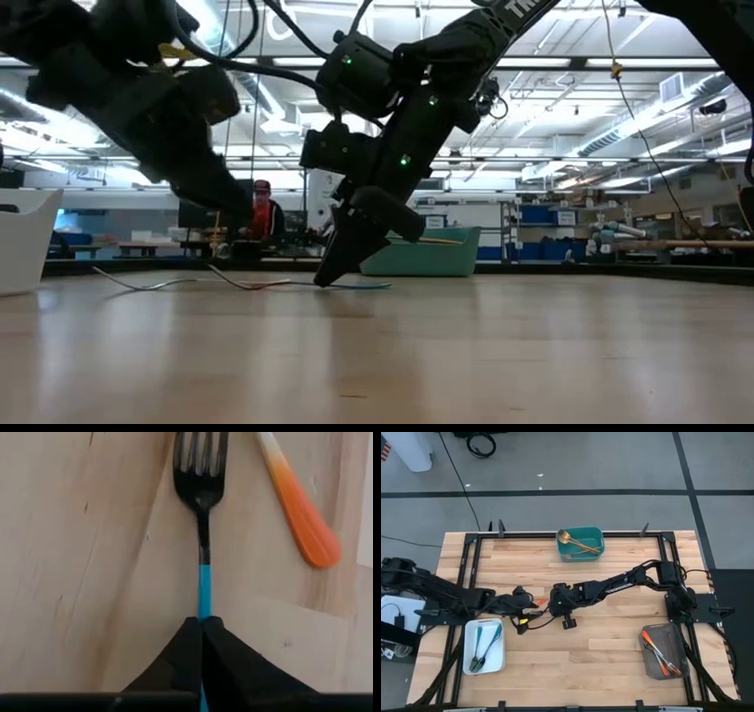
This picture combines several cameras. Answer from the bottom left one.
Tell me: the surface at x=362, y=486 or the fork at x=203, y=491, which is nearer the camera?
The fork at x=203, y=491 is in front.
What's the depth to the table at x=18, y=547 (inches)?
I'd estimate 4.3 in.
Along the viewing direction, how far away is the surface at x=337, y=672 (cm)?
The surface at x=337, y=672 sits about 12.6 cm away.
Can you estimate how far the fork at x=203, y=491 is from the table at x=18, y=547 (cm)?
Somewhere around 7.5 cm.
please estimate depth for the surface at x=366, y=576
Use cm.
About 13.8 cm.
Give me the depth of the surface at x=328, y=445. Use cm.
14.8 cm.
